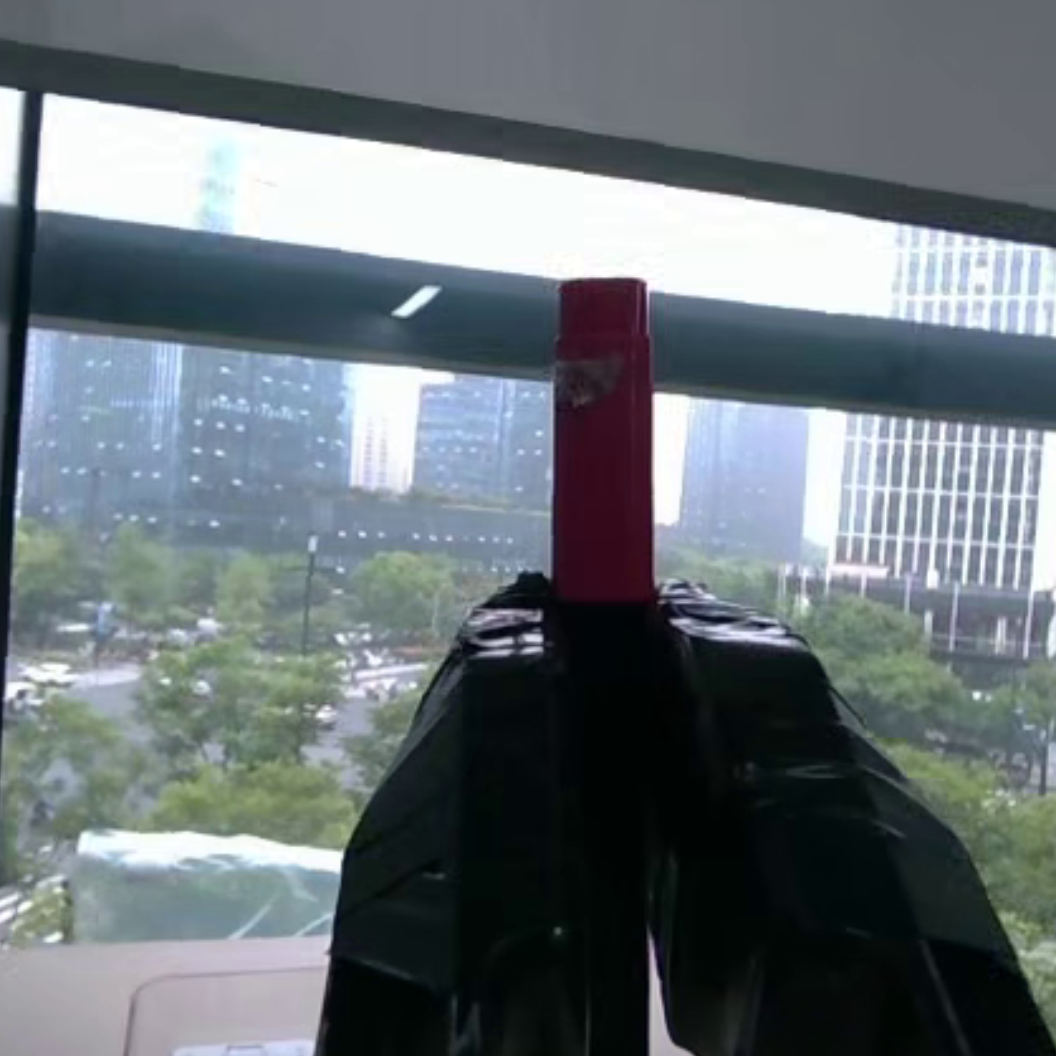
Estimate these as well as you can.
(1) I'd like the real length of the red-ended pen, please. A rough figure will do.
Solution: My estimate is 3 centimetres.
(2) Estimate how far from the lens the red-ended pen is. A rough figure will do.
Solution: It's 9 centimetres away.
